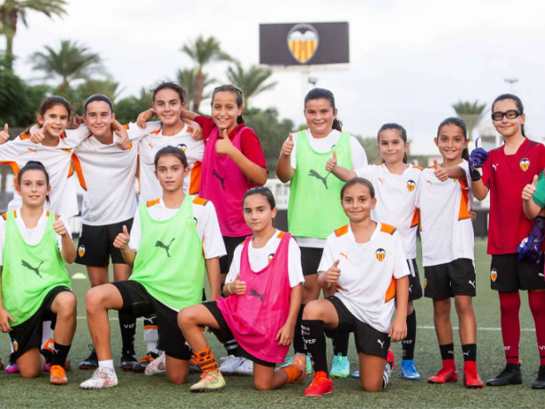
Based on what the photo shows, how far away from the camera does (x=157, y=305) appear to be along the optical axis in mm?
4817

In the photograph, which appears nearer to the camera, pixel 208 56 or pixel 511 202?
pixel 511 202

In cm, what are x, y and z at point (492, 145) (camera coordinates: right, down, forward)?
(788, -212, 2874)

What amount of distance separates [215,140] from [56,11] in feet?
102

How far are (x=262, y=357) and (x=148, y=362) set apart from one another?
116 cm

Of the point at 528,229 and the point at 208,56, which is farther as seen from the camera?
the point at 208,56

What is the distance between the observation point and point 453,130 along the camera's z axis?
5.01 metres

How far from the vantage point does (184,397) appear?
4.39 metres

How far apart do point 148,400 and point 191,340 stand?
47 cm

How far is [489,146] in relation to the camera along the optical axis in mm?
27026

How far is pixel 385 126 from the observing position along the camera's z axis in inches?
205

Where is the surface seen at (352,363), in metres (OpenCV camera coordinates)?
(0.55, 1.10, 5.56)

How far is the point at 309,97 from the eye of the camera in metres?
5.23

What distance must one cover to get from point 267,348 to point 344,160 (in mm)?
1380

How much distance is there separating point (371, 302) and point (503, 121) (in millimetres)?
1358

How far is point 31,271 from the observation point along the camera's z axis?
498 centimetres

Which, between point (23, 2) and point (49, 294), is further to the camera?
point (23, 2)

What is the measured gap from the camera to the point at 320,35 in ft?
110

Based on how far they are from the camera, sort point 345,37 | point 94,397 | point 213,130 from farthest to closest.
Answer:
point 345,37, point 213,130, point 94,397

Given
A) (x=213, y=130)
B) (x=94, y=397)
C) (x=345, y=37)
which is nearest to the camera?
(x=94, y=397)

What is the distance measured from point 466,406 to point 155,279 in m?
1.94

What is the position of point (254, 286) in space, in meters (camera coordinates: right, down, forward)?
(-0.10, 0.48, 4.70)

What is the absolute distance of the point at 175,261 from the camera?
4.89 meters
